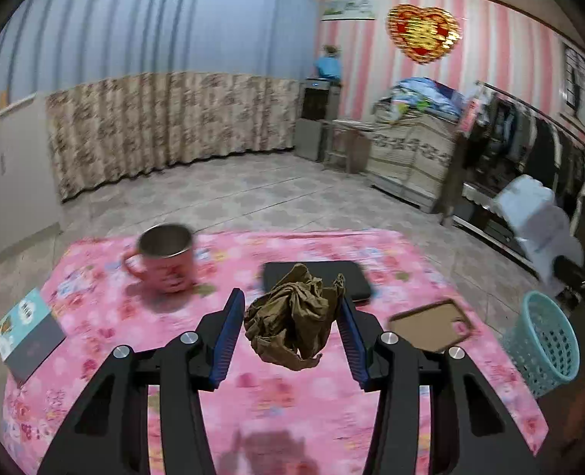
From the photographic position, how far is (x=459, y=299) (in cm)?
32.8

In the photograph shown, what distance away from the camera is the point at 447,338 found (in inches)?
10.23

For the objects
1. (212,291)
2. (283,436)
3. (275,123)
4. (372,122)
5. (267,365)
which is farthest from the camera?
(275,123)

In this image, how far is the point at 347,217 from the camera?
159.7cm

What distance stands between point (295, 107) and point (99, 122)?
2.268 m

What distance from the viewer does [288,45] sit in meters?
2.142

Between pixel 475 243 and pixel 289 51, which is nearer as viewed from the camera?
pixel 475 243

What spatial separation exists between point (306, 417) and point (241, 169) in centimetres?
222.5

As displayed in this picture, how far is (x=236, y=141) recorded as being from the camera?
2469 mm

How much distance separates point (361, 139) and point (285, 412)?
2.670 m

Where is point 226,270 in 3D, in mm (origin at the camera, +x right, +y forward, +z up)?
(-95, 331, -48)

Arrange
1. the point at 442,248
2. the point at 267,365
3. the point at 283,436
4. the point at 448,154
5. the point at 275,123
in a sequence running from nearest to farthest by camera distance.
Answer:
the point at 283,436
the point at 267,365
the point at 442,248
the point at 448,154
the point at 275,123

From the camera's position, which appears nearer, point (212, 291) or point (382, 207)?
point (212, 291)

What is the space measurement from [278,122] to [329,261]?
2.734 meters

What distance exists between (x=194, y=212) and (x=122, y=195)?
2.472ft

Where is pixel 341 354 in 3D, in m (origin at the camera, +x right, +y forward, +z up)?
(0.056, 0.241, -0.133)

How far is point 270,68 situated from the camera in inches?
86.43

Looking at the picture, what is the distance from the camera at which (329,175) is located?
2.345 m

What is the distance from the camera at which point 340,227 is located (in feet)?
4.817

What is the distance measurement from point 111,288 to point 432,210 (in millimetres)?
2339

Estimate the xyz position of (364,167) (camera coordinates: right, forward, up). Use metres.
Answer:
(0.810, 2.506, 0.782)

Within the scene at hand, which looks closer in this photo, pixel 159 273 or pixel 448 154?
pixel 159 273

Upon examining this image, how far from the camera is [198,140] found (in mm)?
2145
